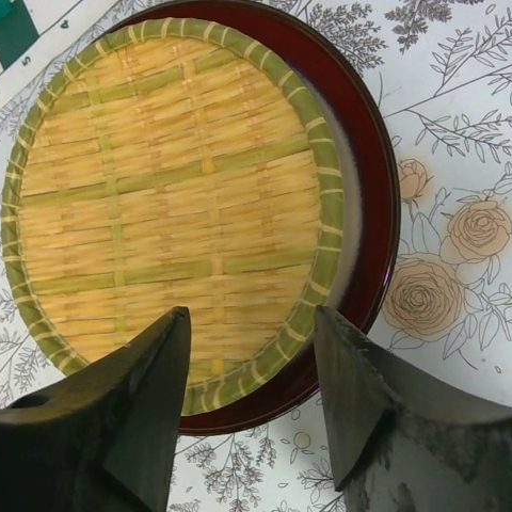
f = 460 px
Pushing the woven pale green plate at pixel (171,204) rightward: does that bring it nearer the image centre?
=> yes
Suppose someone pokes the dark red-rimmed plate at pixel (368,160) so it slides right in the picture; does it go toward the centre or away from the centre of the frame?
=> away from the centre
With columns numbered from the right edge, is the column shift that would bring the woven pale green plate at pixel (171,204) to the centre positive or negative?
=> negative
